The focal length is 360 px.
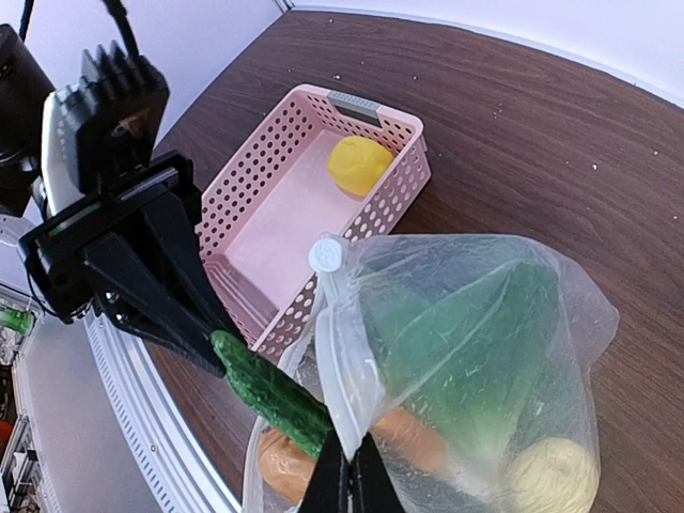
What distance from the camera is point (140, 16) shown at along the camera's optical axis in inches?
22.97

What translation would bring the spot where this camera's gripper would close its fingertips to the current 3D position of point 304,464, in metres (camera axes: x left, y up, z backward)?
(0.026, -0.064, -0.088)

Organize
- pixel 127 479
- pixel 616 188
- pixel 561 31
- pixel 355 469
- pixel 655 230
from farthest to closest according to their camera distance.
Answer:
pixel 127 479 → pixel 561 31 → pixel 616 188 → pixel 655 230 → pixel 355 469

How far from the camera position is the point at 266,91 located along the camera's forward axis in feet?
2.014

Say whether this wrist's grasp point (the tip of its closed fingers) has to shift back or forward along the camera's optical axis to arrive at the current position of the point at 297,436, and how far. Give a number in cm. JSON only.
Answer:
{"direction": "forward", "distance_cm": 4.4}

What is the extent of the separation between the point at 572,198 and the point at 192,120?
28.08 inches

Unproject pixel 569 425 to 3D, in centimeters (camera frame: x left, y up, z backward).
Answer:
(-18.0, -13.9, -23.4)

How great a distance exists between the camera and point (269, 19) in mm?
803

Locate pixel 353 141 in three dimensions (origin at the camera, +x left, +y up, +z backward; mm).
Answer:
(-7, 125, -390)

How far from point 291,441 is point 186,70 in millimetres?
848

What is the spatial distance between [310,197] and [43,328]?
807 millimetres

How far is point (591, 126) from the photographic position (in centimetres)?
33.9

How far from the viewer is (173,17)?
63.7cm

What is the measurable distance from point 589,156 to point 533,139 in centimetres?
6.8

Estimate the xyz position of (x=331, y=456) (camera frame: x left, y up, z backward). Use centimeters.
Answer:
(0.4, -4.8, -7.7)

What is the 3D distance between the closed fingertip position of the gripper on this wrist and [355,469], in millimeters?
20

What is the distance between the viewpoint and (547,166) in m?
0.346

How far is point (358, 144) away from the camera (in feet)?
1.263

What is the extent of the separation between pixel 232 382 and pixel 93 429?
1.897 ft

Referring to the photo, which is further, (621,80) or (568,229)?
(621,80)

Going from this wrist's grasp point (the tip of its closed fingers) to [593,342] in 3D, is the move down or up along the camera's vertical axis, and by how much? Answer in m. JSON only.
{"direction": "down", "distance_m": 0.024}

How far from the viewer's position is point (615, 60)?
0.346 meters

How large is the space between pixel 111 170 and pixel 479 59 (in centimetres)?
49.7

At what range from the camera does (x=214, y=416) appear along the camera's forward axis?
1.294ft

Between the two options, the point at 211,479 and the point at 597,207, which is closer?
the point at 597,207

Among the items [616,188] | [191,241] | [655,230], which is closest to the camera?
[191,241]

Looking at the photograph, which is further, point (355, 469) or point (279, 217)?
point (279, 217)
